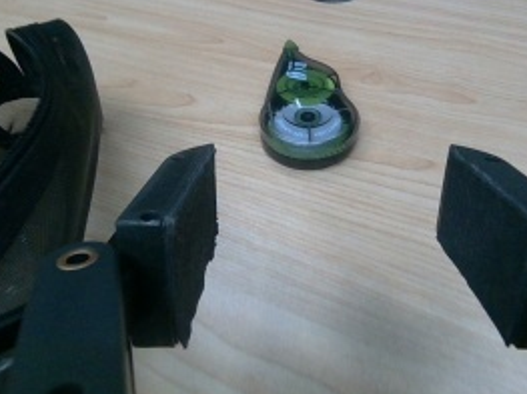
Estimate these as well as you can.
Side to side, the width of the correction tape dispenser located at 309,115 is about 0.05m.
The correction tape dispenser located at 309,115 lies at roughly 0.22m from the camera.
